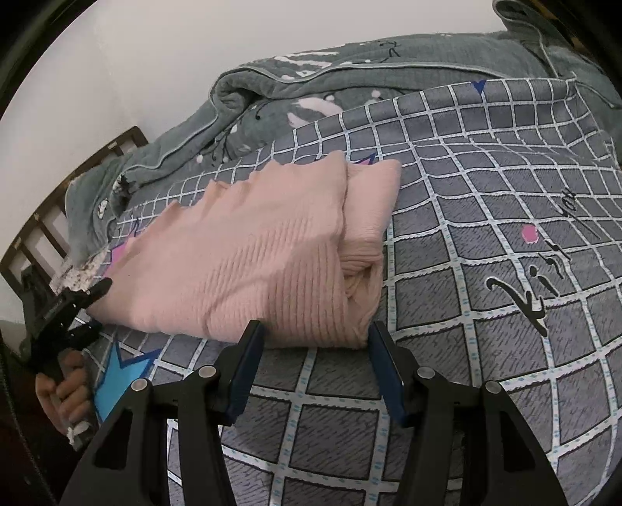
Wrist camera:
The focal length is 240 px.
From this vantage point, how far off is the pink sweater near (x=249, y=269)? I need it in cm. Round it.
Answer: approx. 14 centimetres
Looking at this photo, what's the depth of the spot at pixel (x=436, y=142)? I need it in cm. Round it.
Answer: approx. 25 centimetres
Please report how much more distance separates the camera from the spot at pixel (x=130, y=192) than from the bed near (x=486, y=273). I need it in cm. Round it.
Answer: approx. 40 centimetres
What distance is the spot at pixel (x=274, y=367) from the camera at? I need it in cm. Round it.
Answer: approx. 12 centimetres
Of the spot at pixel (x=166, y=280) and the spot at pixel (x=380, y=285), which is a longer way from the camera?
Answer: the spot at pixel (x=166, y=280)
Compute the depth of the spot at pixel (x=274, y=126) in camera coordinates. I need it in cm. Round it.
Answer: approx. 36 centimetres
